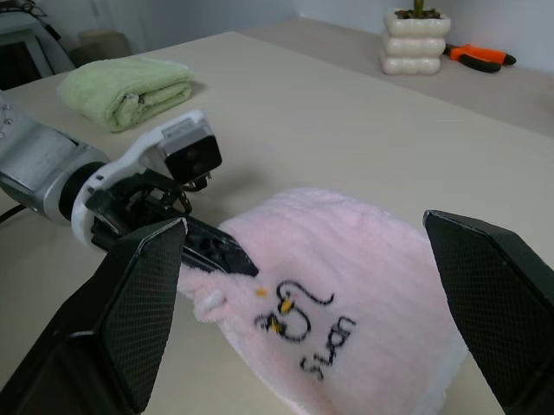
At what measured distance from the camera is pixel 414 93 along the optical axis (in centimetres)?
47.6

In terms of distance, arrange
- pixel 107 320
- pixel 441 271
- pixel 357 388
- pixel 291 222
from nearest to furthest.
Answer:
pixel 107 320
pixel 441 271
pixel 357 388
pixel 291 222

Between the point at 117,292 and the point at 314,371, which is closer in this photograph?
the point at 117,292

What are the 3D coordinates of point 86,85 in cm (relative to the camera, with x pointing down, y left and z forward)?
(-15.5, 23.5, 43.0)

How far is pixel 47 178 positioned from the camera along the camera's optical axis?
0.741ft

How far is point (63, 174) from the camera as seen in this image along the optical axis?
22.8cm

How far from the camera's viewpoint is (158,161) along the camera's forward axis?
237mm

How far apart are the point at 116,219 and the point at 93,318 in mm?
148

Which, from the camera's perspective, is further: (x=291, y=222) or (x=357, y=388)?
(x=291, y=222)

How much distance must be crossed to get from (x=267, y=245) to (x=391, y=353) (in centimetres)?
9.3

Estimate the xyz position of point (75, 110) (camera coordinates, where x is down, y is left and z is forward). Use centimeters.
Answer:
(-12.7, 25.8, 44.5)

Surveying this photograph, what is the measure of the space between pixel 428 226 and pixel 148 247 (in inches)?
2.98

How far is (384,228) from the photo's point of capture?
220 mm

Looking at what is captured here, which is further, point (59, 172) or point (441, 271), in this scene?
point (59, 172)

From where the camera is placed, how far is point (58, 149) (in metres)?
0.235

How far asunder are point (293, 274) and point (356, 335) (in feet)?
0.161

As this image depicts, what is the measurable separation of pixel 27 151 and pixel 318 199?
20.3 centimetres

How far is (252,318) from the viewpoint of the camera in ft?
0.622

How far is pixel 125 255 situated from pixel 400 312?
16.9 cm

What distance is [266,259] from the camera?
21.1cm

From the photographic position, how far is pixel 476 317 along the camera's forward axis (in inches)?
3.03

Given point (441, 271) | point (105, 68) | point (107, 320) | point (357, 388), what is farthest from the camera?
point (105, 68)

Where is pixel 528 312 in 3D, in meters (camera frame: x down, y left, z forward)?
(0.019, -0.047, 0.062)
